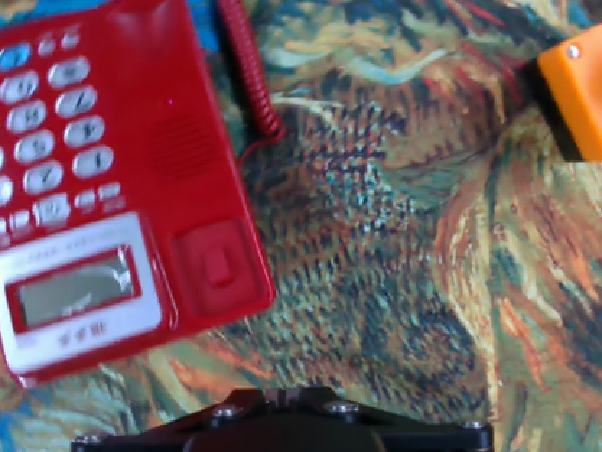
Input: Would you say pixel (x=334, y=335) lies more than 7.8 inches from where the camera is?
[A] Yes [B] No
Output: A
Input: the camera and pixel (x=484, y=373) less than 40 inches apart?
[A] Yes [B] No
Output: A
Input: So how far away from us is pixel (x=530, y=309) in this picture?
[A] 47.3 inches [B] 28.4 inches [C] 17.0 inches
Output: C
